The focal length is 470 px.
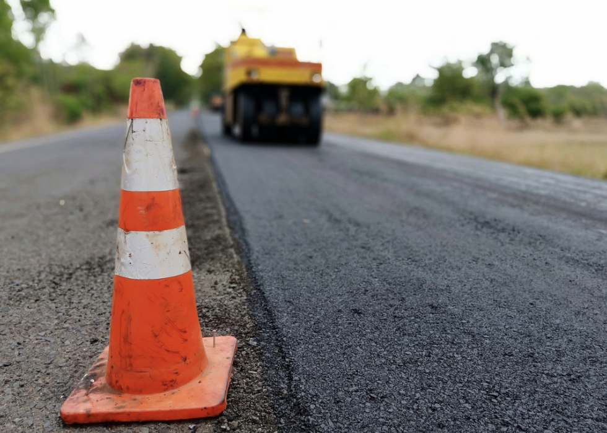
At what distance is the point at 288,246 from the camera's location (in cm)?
313

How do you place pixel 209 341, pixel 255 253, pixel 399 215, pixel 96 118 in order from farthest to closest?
pixel 96 118, pixel 399 215, pixel 255 253, pixel 209 341

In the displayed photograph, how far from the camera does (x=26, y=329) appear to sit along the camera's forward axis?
2059 millimetres

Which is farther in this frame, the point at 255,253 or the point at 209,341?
the point at 255,253

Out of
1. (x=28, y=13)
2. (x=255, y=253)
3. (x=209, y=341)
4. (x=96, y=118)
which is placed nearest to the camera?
(x=209, y=341)

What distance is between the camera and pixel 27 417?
1502 mm

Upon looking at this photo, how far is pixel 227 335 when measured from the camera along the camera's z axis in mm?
2012

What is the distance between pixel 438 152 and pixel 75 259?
31.9 feet

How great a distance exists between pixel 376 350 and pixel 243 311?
70 centimetres

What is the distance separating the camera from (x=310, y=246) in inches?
124

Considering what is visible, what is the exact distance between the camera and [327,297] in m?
2.33

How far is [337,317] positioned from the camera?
212cm

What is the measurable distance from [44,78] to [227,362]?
30228 mm

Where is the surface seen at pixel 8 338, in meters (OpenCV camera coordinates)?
(-1.26, 0.52, 2.00)

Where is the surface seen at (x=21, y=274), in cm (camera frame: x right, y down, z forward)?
(-166, 34, 275)

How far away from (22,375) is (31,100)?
25.6 m

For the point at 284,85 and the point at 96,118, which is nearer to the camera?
the point at 284,85

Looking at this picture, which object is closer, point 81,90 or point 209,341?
point 209,341

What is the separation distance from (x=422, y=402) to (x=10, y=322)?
183 cm

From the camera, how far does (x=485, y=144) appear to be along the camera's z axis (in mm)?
12758

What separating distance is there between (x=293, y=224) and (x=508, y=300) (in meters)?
1.82

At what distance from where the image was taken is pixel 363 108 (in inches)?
1367

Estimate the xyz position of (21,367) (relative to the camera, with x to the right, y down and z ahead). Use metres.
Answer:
(-1.07, 0.58, 1.78)
